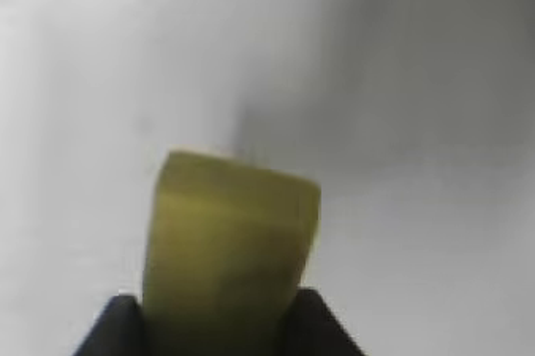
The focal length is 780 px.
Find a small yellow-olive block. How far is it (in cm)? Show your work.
Position in the image: (230, 268)
Opposite edges: (146, 259), (296, 291)
Apparent size = √((296 - 146)² + (291 - 259)²) = 153 px
Actual size ≈ 2.1 cm
Distance = focal length × actual size / apparent size = 780 × 2.1 / 153 = 10.7 cm
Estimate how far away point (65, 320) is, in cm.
18.6
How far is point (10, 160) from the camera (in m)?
0.167
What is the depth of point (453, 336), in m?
0.187
